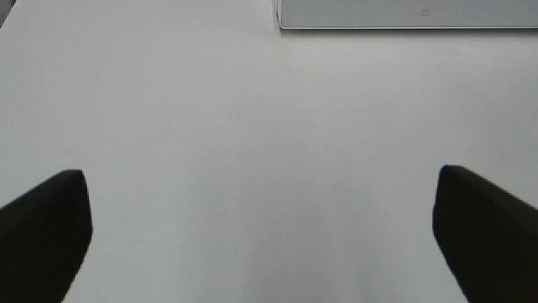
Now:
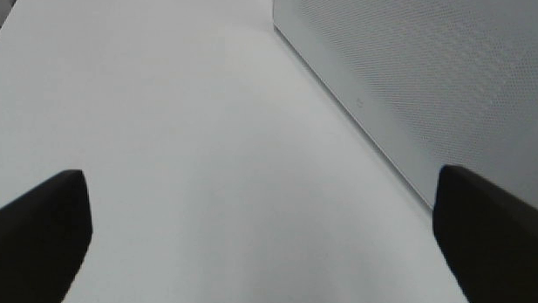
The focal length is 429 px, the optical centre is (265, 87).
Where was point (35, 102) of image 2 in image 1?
[35, 103]
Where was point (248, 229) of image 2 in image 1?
[248, 229]
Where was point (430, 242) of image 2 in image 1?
[431, 242]
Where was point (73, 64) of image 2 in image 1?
[73, 64]
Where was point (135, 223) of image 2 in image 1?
[135, 223]
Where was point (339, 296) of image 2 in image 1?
[339, 297]
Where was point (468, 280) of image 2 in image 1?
on the gripper
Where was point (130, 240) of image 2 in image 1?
[130, 241]
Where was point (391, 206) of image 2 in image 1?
[391, 207]
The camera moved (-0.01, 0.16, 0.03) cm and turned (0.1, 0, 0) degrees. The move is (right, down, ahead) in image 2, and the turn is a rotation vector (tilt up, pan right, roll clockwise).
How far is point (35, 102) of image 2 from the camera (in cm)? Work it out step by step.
Match in image 1: (35, 103)
Lens distortion: small
Corrected for the turn = (35, 103) rotated by (-0.1, 0, 0) degrees = (35, 104)
Shift in y = 104 - 102 = 2 px, too small to triangulate
Estimated depth ~ 46.9 cm
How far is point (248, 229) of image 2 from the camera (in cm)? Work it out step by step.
Match in image 1: (248, 229)
Lens distortion: small
Corrected for the turn = (248, 229) rotated by (-0.1, 0, 0) degrees = (248, 230)
Shift in y = 230 - 229 = 1 px, too small to triangulate
Estimated depth ~ 37.9 cm
